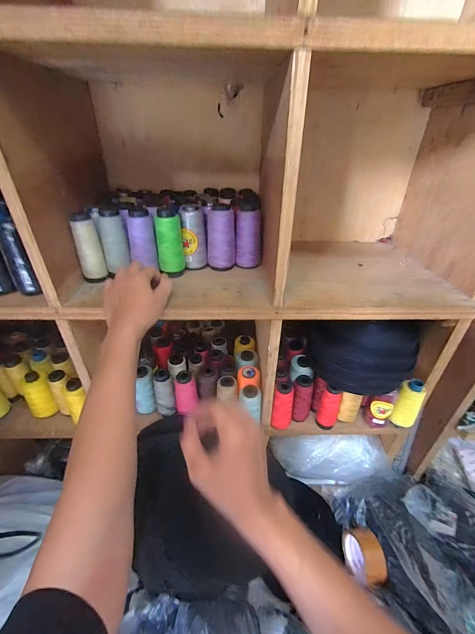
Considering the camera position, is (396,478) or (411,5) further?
(396,478)

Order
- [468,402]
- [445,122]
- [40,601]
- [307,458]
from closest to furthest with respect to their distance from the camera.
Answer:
[40,601]
[445,122]
[468,402]
[307,458]

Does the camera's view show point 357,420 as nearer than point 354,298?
No

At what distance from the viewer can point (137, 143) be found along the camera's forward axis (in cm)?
58.2

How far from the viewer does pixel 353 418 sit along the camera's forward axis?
2.022 feet

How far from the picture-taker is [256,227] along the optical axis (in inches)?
20.78

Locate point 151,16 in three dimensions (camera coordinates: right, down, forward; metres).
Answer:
(-0.081, -0.280, 0.265)

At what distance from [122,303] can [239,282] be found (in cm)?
20.3

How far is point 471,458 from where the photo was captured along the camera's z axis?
0.771 m

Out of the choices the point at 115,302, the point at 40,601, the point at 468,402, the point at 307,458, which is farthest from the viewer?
the point at 307,458

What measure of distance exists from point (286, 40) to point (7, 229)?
422mm

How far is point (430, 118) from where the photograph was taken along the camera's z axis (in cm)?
54.8

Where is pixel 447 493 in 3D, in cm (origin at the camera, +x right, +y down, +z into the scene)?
(52.0, 43.5, 70.3)

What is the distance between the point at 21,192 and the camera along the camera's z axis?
351 mm

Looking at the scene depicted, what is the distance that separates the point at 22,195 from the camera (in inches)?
13.90

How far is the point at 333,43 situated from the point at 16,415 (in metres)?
0.854

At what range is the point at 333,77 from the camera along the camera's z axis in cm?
52.2

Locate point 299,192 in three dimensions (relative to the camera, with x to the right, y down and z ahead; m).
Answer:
(0.142, -0.284, 0.650)

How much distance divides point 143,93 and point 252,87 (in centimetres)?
20.6

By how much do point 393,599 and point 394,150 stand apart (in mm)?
925

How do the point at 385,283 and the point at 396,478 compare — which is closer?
the point at 385,283

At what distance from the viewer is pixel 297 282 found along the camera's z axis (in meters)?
0.502

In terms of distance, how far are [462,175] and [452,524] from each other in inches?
29.11
